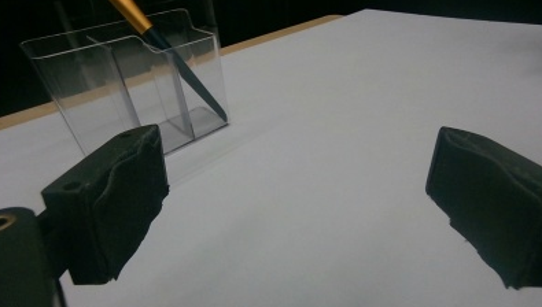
### How far apart, point to point, are the surface at column 187, row 170 and the surface at column 291, row 232?
Options: 22.1 centimetres | 5.1 centimetres | 10.6 centimetres
10.6 centimetres

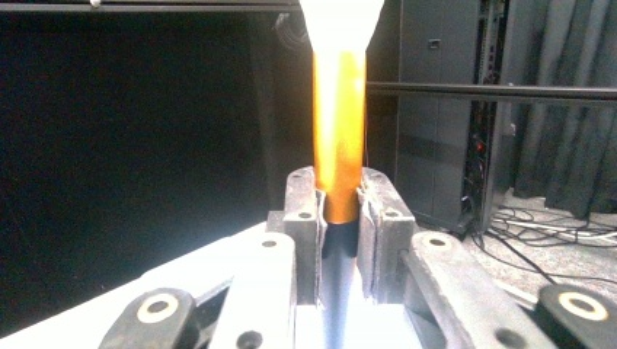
### How far apart, point to point, are the surface at column 526, row 173 and the surface at column 508, row 210?
Options: 21.6 centimetres | 46.3 centimetres
21.6 centimetres

